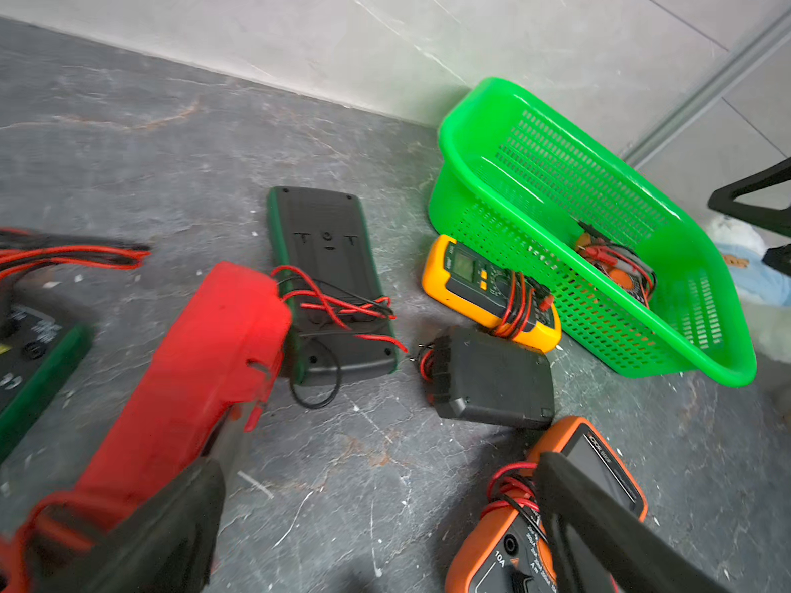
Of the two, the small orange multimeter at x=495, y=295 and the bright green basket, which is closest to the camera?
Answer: Pretty sure it's the small orange multimeter.
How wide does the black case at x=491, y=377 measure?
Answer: Roughly 6.4 centimetres.
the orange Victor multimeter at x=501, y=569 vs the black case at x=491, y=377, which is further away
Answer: I think the black case.
